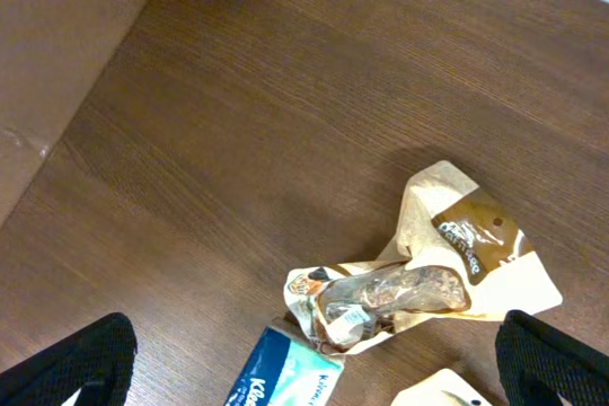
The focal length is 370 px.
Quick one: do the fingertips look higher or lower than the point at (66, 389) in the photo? higher
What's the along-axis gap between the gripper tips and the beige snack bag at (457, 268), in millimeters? 175
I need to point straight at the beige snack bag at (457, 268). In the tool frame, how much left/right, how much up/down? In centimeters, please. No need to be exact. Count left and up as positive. -11, -11
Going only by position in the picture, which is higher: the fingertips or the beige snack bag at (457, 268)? the beige snack bag at (457, 268)
